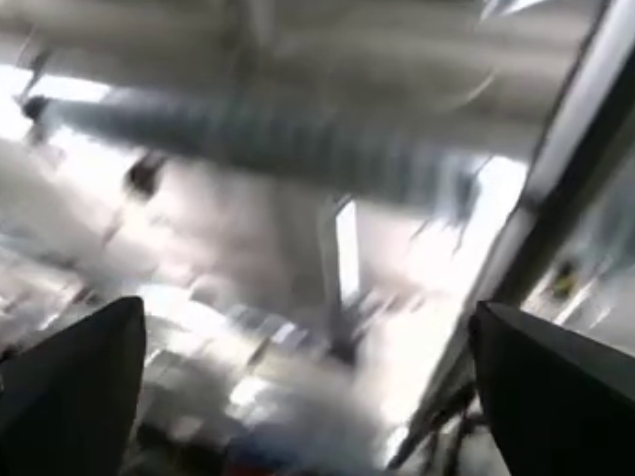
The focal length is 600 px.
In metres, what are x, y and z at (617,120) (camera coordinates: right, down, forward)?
(0.695, -0.275, 1.457)

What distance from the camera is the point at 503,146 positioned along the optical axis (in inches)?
98.67

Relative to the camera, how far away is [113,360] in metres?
0.086

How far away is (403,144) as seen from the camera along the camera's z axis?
2.566m

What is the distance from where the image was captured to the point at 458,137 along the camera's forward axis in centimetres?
254.5

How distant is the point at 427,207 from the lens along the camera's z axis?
280.6cm

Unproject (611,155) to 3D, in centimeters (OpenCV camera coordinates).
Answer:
(73.7, -20.8, 157.6)

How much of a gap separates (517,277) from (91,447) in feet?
7.754

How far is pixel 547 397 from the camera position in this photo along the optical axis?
3.34 inches

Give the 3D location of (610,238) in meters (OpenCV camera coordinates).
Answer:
(1.245, 0.002, 2.688)

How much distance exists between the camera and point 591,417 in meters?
0.076

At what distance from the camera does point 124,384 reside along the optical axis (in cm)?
9.1

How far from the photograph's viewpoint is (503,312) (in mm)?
97
